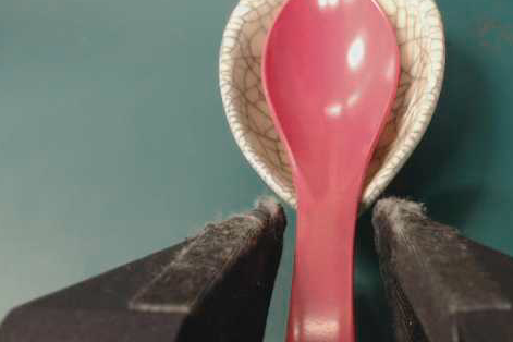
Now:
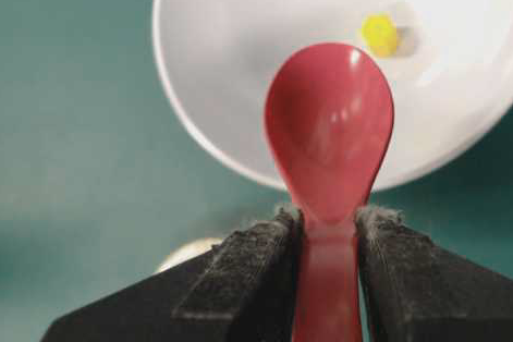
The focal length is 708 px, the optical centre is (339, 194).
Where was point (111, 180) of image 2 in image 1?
out of view
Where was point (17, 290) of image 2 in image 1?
[12, 54]
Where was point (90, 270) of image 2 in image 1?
[127, 39]
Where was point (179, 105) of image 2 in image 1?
out of view
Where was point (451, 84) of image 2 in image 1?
out of view
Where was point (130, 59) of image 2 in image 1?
out of view
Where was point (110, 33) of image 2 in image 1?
out of view
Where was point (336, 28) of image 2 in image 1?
out of view
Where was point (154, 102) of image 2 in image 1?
out of view
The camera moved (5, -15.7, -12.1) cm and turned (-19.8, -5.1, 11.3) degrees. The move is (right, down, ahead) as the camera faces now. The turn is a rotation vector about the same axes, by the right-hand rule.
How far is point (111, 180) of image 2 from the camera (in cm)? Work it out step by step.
In image 1: out of view, so can't triangulate
Depth ≈ 34.5 cm
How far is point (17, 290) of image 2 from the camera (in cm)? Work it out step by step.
In image 1: (12, 54)
Lens distortion: small
Corrected for the turn = (12, 54) rotated by (19.8, 5.1, -11.3) degrees = (4, -146)
Disparity in y = -146 - 290 = -436 px
Pixels from centre = -146 - 194 = -340 px
Depth = (focal length × move down - pixels from centre × move ahead) / disparity = (708 × (-15.7) - (-340) × (-12.1)) / (-436) = (-11115.6 - 4114) / (-436) = -15229.6 / (-436) = 34.9 cm
